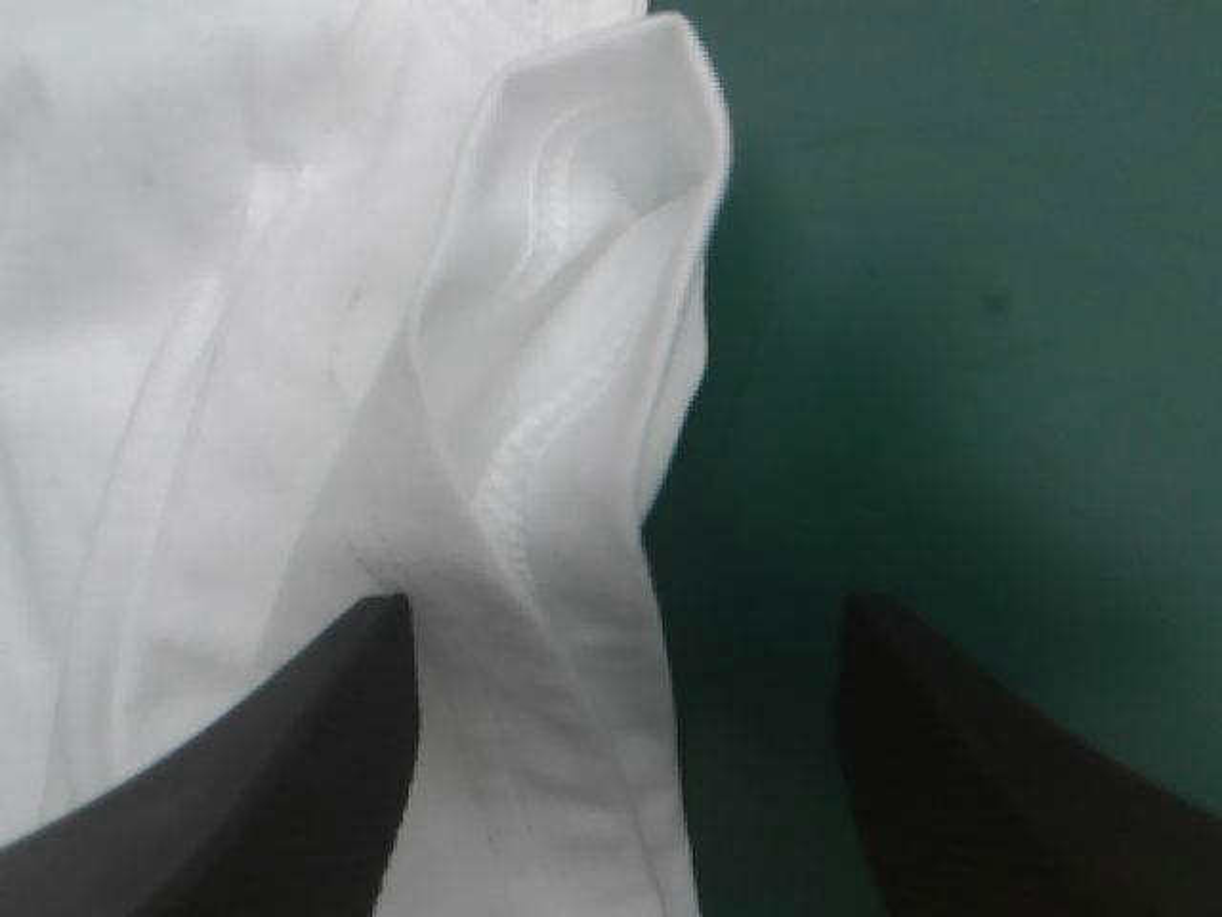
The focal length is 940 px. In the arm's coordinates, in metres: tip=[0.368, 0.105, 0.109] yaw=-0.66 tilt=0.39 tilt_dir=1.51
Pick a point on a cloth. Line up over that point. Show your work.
Cloth: at (354, 323)
Where the gripper would land: (653, 614)
Error right in the picture: about -0.046 m
Error up in the picture: about 0.044 m
Picture right, in the arm's axes = (cos(yaw), sin(yaw)) = (cos(-0.66), sin(-0.66)) = (0.790, -0.613)
Picture up, in the arm's axes = (-sin(yaw), cos(yaw)) = (0.613, 0.790)
Move = error right * picture right + error up * picture up = -0.046 * (0.790, -0.613) + 0.044 * (0.613, 0.790) = (-0.009, 0.063) m
New position = tip + move = (0.368, 0.105) + (-0.009, 0.063) = (0.359, 0.168) m
Length of the move = sqrt((-0.009)^2 + 0.063^2) = 0.064 m
Lined up to begin with (within 0.02 m)? 0.064 >= 0.02, so no
